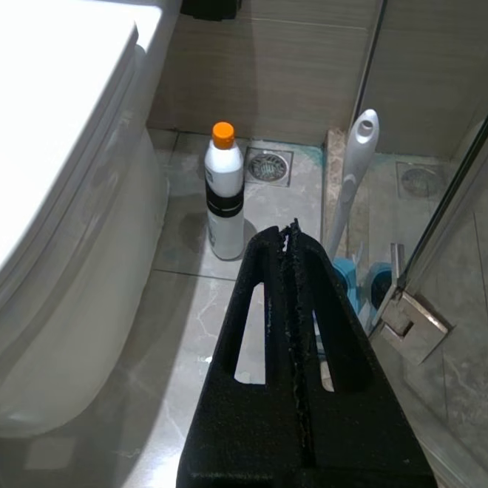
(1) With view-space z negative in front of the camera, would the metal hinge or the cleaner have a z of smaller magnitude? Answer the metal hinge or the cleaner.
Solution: the metal hinge
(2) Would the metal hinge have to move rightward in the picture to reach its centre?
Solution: no
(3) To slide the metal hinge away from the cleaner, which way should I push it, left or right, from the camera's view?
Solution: right
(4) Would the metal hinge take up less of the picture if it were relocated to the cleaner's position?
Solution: yes
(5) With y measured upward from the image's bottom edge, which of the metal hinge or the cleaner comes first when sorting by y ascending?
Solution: the metal hinge
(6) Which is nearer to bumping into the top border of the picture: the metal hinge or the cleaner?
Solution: the cleaner
